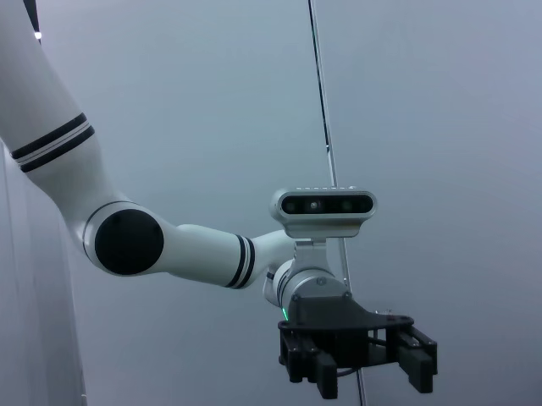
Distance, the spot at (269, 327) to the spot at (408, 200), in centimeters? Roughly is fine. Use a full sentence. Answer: From the spot at (269, 327) to the spot at (408, 200) it is 24 centimeters.
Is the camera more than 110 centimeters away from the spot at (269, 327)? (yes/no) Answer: No.
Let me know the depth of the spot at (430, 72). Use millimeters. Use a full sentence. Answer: Relative to the camera, the spot at (430, 72) sits at a depth of 663 millimeters.
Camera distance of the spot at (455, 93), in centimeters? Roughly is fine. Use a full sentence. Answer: From where the picture was taken, the spot at (455, 93) is about 66 centimeters away.
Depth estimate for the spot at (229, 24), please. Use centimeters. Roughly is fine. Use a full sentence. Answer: In this image, the depth of the spot at (229, 24) is roughly 67 centimeters.
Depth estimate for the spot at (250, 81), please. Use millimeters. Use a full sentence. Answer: In camera coordinates, the spot at (250, 81) has a depth of 667 millimeters.
